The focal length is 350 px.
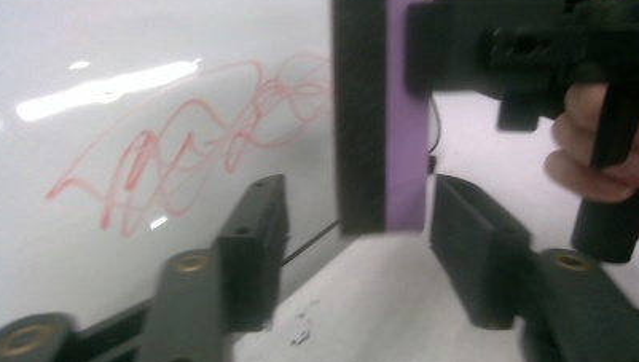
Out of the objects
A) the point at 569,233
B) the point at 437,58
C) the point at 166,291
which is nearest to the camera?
the point at 166,291

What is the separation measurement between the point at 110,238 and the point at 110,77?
0.070 metres

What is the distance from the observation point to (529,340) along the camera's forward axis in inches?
2.73

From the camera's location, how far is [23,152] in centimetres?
13.2

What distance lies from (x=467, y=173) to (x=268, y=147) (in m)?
0.219

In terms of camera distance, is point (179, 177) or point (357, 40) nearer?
point (357, 40)

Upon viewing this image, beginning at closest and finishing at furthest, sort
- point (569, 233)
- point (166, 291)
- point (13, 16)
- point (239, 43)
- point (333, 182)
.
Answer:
point (166, 291)
point (13, 16)
point (239, 43)
point (333, 182)
point (569, 233)

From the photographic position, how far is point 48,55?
5.54 inches

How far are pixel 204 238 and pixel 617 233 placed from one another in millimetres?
205

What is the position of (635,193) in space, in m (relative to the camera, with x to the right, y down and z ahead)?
(0.149, 0.006, 0.159)

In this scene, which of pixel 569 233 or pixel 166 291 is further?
pixel 569 233

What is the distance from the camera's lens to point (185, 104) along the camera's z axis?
173 mm

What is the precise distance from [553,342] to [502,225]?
0.080ft

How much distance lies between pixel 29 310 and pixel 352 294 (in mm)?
156

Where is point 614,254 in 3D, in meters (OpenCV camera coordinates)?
(0.151, 0.038, 0.173)

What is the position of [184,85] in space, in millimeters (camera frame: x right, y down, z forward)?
(-68, -48, 174)

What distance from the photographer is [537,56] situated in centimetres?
9.1

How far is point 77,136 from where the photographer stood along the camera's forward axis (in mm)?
143

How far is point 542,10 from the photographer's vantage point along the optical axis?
8.9 cm

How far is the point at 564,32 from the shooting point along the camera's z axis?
90 mm

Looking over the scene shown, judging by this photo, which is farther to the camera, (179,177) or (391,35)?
(179,177)

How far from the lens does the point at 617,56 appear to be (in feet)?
0.296

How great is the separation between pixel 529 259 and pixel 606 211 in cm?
13.5
